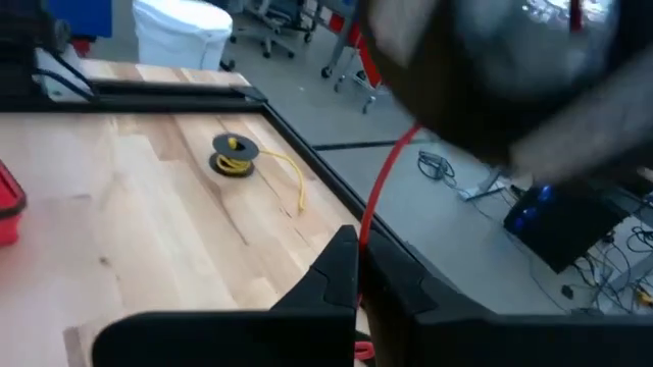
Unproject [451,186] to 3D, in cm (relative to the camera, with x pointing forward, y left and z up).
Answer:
(248.3, -92.7, -0.7)

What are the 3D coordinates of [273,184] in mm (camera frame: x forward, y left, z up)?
(496, 81, 2)

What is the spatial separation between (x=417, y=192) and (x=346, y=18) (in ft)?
6.532

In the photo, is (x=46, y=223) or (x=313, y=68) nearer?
(x=46, y=223)

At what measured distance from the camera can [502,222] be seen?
230.5cm

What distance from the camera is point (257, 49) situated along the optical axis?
3.386 metres

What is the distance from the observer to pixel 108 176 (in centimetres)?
39.5

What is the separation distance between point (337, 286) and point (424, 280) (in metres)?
0.019

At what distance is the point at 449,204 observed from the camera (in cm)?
225.0

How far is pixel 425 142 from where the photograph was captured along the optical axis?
3.023m

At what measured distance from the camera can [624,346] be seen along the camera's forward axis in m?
0.036

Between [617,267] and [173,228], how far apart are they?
2752mm

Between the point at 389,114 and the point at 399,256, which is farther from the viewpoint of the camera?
the point at 389,114

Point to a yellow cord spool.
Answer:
(235, 154)

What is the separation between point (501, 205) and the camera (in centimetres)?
252.8

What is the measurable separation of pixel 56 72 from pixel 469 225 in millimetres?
2152

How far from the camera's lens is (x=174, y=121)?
0.532 metres

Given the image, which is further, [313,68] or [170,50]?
[313,68]
